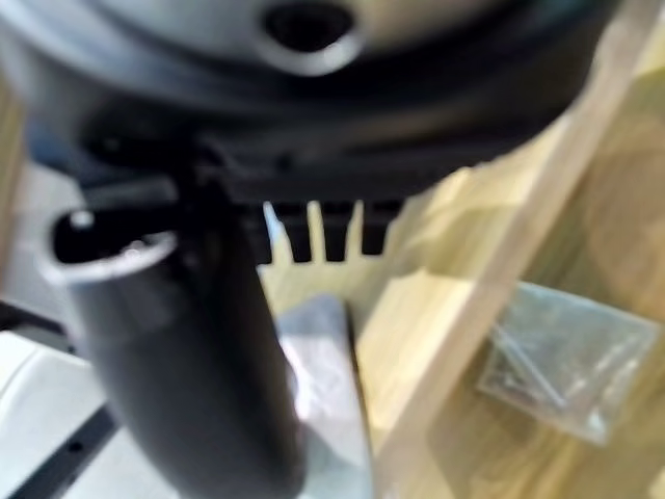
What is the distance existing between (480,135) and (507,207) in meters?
0.055

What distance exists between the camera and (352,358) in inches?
6.83

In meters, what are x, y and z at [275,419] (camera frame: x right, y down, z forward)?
(-0.014, 0.040, 0.079)

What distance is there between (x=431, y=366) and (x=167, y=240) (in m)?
0.090

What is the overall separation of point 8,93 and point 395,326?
31.9 centimetres

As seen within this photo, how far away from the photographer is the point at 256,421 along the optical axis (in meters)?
0.073

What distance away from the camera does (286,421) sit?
8.4 centimetres

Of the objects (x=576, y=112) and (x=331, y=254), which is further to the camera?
(x=331, y=254)

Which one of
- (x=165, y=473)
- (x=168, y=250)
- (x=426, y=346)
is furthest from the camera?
(x=426, y=346)

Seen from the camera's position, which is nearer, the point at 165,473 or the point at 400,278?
the point at 165,473

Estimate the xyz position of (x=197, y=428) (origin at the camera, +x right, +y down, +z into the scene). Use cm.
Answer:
(-2.8, 3.5, 6.5)

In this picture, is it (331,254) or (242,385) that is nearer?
(242,385)

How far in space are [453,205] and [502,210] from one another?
0.122 feet

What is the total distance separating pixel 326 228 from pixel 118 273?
0.095 metres

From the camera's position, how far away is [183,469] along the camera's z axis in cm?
7.1

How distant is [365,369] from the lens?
6.24 inches

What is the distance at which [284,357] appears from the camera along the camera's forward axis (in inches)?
3.23

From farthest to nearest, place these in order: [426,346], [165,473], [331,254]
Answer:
[331,254] > [426,346] > [165,473]

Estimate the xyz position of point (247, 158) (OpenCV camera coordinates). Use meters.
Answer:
(-0.014, -0.017, 0.054)

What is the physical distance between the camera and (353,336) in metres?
0.198

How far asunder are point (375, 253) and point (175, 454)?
110 millimetres

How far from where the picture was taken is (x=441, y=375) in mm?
106

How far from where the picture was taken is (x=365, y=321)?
193 millimetres
